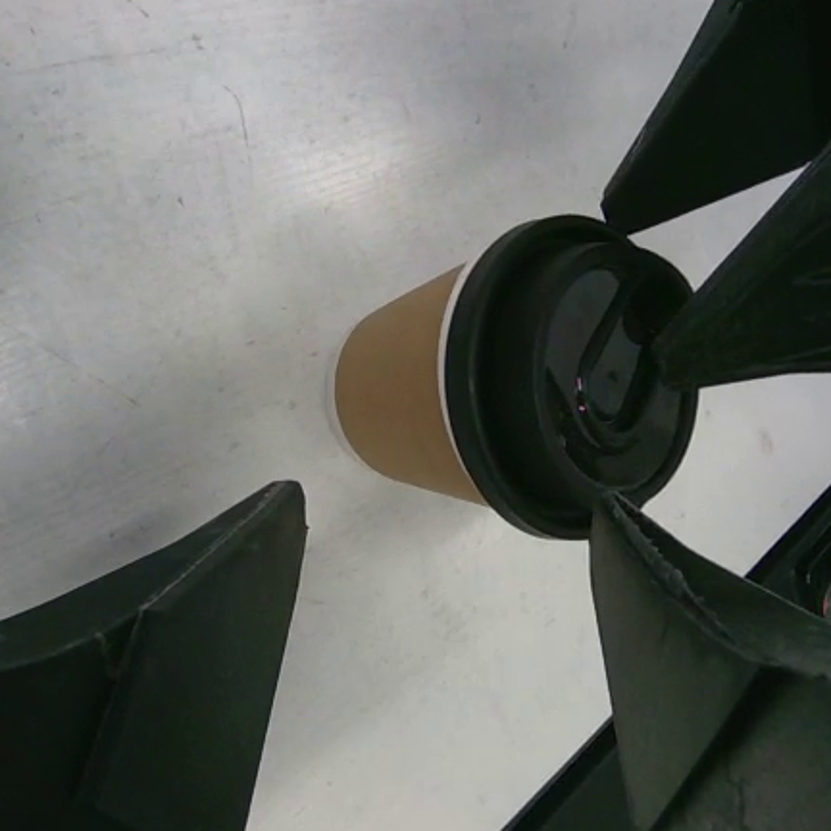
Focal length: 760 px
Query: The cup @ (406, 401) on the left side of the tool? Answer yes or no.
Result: yes
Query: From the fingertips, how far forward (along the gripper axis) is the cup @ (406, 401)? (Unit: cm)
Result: 5 centimeters or so.
